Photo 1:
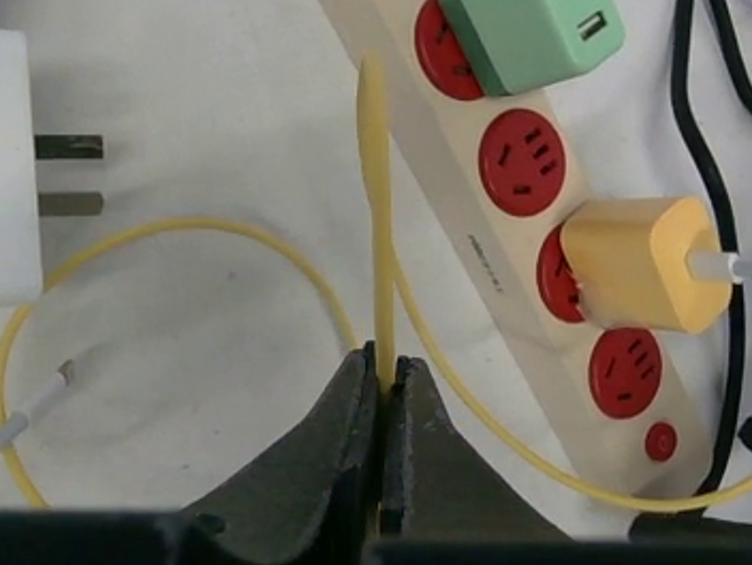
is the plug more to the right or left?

right

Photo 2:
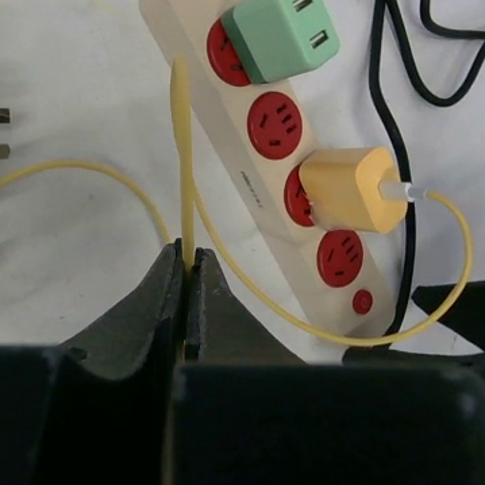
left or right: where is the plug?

right

